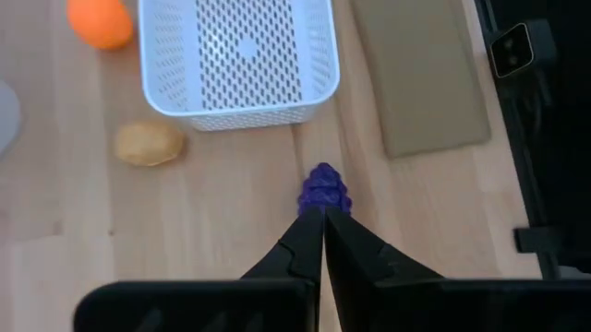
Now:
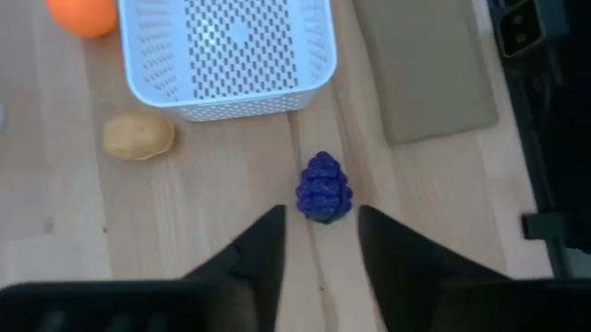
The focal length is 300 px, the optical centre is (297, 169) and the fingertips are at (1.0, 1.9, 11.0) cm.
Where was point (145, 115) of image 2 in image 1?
[157, 123]
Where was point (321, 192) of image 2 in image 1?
[321, 201]
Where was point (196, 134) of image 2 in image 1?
[204, 143]
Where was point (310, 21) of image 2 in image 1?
[315, 40]
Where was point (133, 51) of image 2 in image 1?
[149, 62]
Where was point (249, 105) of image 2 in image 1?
[256, 117]
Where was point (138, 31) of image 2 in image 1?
[155, 44]
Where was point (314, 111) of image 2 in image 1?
[316, 123]
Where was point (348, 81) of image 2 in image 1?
[350, 95]
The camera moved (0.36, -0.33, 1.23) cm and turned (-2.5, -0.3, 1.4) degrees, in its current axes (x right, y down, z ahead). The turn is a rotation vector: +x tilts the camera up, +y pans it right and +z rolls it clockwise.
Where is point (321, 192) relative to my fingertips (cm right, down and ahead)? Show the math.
Same point in image 1: (321, 201)
Lens distortion: small
Without the rotation = (321, 201) rotated by (2.5, 0.3, -1.4) degrees = (323, 187)
Disparity in y = 187 - 192 = -5 px, too small to triangulate
Estimated depth: about 25.0 cm
Right of the camera = (x - centre x) * depth / focal length = (321 - 297) * 25.0 / 300 = 2.0 cm
Down from the camera = (y - centre y) * depth / focal length = (192 - 169) * 25.0 / 300 = 1.9 cm
Offset = (right, down, depth) - fingertips = (2.0, 1.9, 25.0) - (1.0, 1.9, 11.0) = (1.0, 0.0, 14.0) cm
Between the fingers? no
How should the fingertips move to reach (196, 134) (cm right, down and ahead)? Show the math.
Same point in image 1: (204, 143)
Lens distortion: small
Without the rotation = (204, 143) rotated by (2.5, 0.3, -1.4) degrees = (205, 132)
Disparity in x = 205 - 196 = 9 px, too small to triangulate
Estimated depth: about 29.0 cm
Right of the camera = (x - centre x) * depth / focal length = (196 - 297) * 29.0 / 300 = -9.8 cm
Down from the camera = (y - centre y) * depth / focal length = (134 - 169) * 29.0 / 300 = -3.4 cm
Offset = (right, down, depth) - fingertips = (-9.8, -3.4, 29.0) - (1.0, 1.9, 11.0) = (-10.8, -5.3, 18.0) cm
Between the fingers? no
